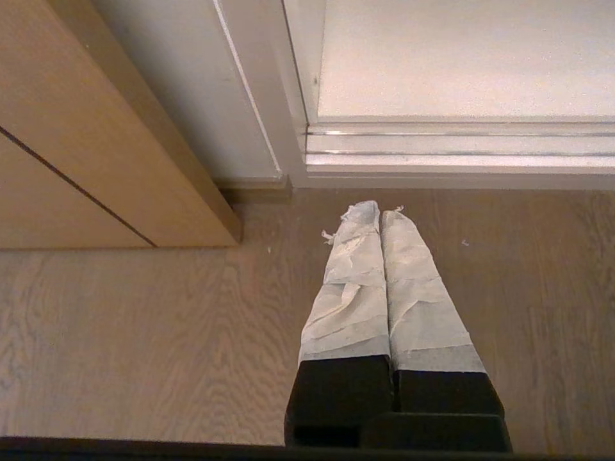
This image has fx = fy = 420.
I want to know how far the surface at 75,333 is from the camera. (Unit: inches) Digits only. 30.5
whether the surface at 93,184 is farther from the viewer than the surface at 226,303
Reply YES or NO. NO
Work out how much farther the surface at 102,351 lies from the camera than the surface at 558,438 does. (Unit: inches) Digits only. 5.9
